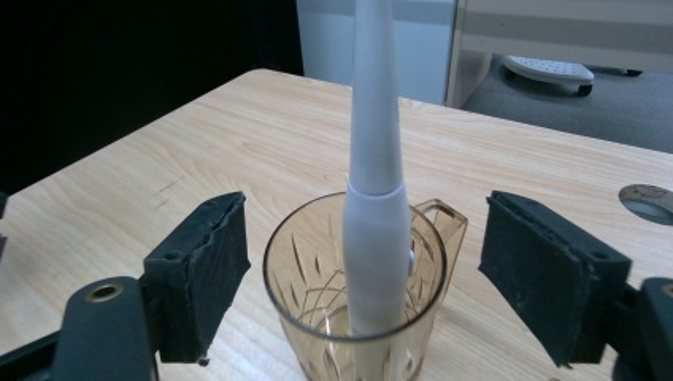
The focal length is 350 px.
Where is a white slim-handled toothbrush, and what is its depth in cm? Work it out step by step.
Position in the image: (375, 173)
Edge pixels: (349, 168), (402, 168)
Size in pixels = 402 - 349 = 53 px
Real size: about 1.5 cm
Depth = focal length * real size / size in pixels = 350 * 1.5 / 53 = 9.9 cm
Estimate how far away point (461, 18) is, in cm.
120.8
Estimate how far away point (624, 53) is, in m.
1.009
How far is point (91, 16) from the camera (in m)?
1.004
